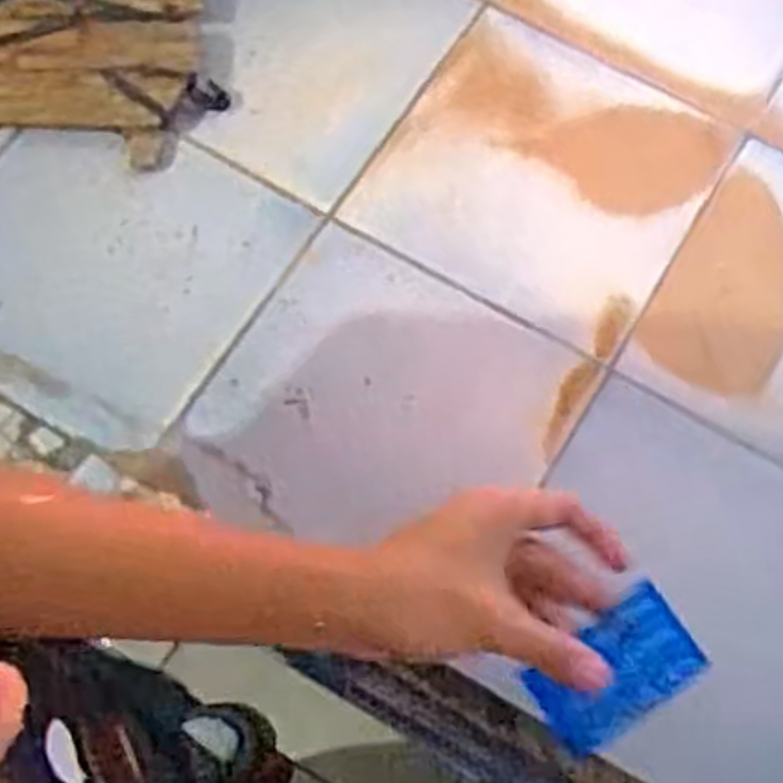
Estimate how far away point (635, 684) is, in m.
0.542
